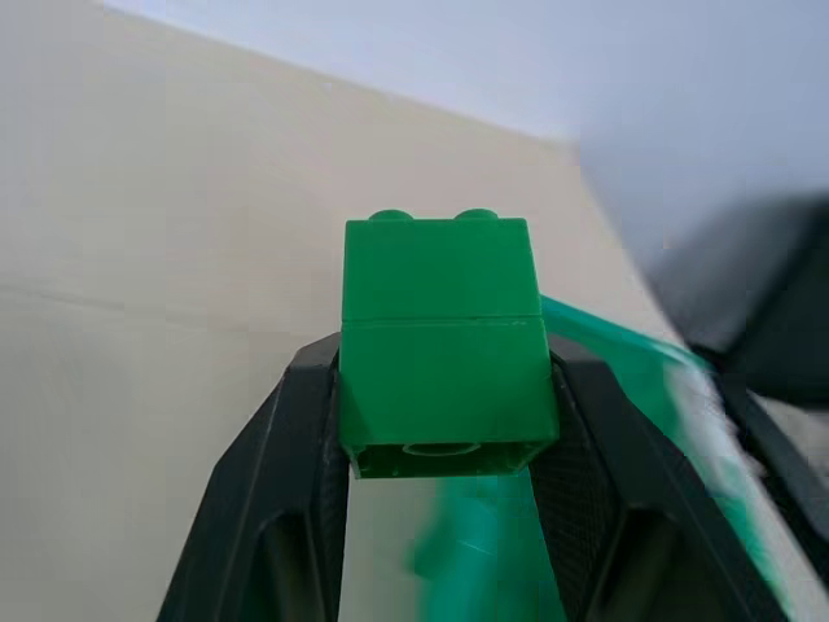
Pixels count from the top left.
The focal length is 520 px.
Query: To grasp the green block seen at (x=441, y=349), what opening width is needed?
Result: My estimate is 31mm.
